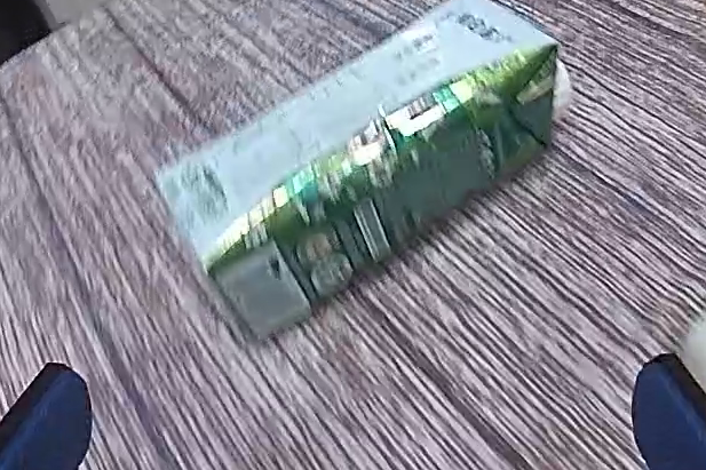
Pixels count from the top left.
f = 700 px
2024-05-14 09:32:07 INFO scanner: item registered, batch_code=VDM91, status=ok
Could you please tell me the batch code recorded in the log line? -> VDM91
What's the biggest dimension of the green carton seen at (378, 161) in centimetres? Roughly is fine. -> Approximately 12 cm.
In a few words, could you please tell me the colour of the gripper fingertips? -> Dark blue
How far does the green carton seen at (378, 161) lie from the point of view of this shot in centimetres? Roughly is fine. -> Roughly 19 cm from the viewpoint.
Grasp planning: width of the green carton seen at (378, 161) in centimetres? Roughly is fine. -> 6 cm wide.
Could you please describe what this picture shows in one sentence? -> A shiny green and pale blue-white packet lies on a wood-grain surface, with two dark blue gripper fingertips at the bottom corners.
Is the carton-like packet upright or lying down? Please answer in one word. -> Lying
